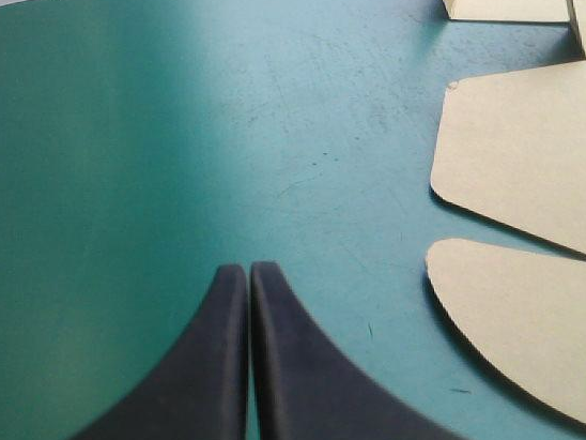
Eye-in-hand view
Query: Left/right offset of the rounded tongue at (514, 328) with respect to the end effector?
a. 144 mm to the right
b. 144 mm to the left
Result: a
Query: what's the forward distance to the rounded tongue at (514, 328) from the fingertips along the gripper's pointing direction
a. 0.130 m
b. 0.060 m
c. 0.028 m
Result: a
